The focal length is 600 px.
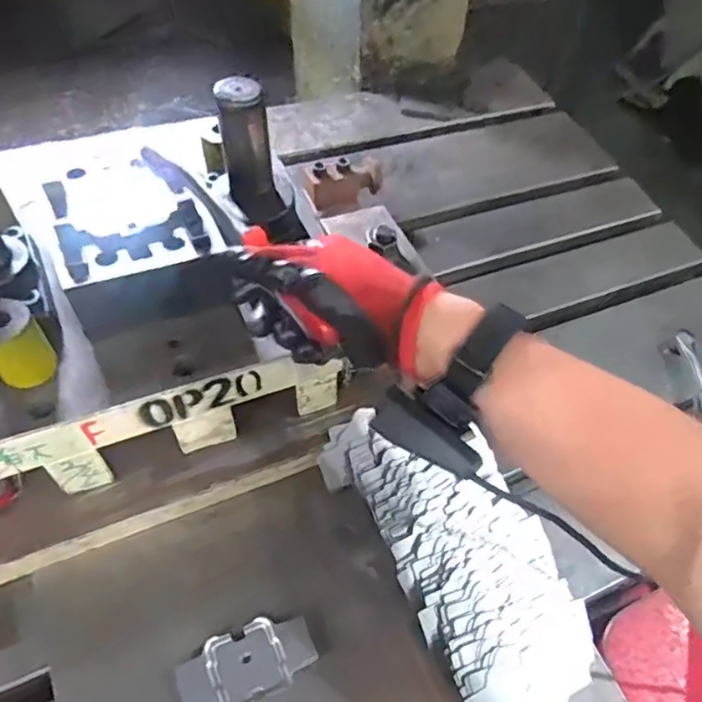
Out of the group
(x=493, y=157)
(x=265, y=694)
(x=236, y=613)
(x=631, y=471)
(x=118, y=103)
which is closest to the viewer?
(x=631, y=471)

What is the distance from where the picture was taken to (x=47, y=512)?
544 mm

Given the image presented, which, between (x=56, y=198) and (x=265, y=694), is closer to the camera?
(x=265, y=694)

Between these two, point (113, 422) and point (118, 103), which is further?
point (118, 103)

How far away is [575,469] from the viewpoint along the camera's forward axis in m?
0.334

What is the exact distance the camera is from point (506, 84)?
3.745 ft

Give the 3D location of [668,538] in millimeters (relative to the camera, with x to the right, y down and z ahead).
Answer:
(174, 102, 304)

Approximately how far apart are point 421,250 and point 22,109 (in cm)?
155.9

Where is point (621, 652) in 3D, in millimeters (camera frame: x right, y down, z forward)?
(259, 287, 521)

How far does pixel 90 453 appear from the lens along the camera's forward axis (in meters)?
0.520

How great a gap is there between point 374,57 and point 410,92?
0.086 m

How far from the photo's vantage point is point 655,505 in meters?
0.305

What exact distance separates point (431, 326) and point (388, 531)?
9.42 inches

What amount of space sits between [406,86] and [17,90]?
4.219ft

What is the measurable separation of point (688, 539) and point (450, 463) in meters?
0.137

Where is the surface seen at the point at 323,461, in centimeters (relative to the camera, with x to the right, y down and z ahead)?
(-2.5, 10.8, 58.0)

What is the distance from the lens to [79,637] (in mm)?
492

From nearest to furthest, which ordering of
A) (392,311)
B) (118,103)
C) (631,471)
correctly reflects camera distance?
(631,471) < (392,311) < (118,103)

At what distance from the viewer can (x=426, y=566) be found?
0.514 metres

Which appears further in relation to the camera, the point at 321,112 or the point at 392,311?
the point at 321,112

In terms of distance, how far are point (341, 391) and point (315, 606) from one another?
0.204 m

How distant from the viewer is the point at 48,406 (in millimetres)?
490

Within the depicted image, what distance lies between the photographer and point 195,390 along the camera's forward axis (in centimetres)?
51.5
